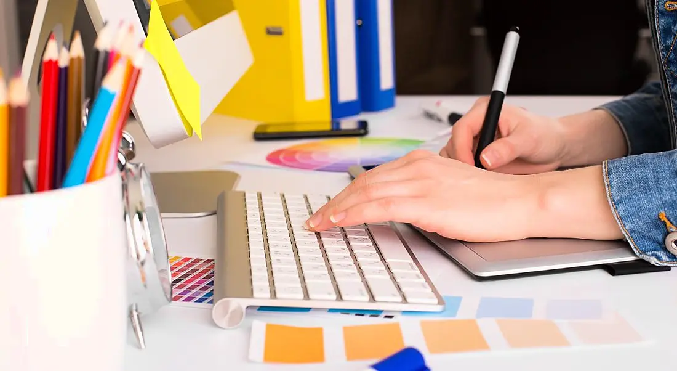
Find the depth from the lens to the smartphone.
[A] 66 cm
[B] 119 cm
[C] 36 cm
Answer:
B
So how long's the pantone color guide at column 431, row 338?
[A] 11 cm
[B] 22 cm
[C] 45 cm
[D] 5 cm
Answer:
B
